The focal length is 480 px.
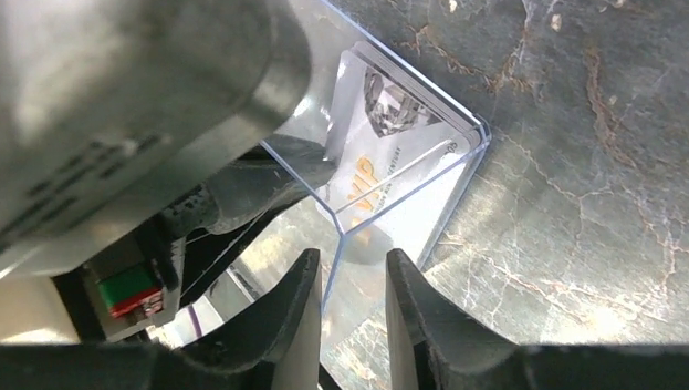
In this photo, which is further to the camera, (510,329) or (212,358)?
(510,329)

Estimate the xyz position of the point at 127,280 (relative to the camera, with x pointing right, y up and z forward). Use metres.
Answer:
(-0.034, -0.014, 0.076)

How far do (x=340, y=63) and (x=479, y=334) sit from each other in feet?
0.416

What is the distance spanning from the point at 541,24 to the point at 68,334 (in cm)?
12.1

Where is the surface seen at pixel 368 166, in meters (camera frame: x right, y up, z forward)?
(0.009, 0.011, 0.179)

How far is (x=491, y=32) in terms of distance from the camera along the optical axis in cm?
13.0

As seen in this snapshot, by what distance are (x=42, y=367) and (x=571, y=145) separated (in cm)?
12.6

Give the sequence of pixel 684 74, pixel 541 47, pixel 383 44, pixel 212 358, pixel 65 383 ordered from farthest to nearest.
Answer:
pixel 383 44 → pixel 541 47 → pixel 684 74 → pixel 212 358 → pixel 65 383

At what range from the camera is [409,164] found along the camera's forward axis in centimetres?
16.6

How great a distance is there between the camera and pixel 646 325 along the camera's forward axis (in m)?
0.132

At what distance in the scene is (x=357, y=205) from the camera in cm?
19.1

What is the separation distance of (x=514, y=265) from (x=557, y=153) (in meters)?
0.047

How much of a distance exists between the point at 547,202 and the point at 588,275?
2.5cm

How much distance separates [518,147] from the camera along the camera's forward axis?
139 mm

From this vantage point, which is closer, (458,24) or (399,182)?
(458,24)

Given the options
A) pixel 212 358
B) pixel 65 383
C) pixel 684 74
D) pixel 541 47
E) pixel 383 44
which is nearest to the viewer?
pixel 65 383

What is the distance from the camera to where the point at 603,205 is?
126 mm

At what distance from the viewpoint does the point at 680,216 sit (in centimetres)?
11.2

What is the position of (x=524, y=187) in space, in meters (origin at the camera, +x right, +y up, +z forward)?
(0.055, 0.002, 0.144)

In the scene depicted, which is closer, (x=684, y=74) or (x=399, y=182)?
(x=684, y=74)

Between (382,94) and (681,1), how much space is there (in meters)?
0.090

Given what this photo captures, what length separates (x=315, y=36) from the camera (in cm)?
18.8

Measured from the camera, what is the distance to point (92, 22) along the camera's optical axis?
37 mm
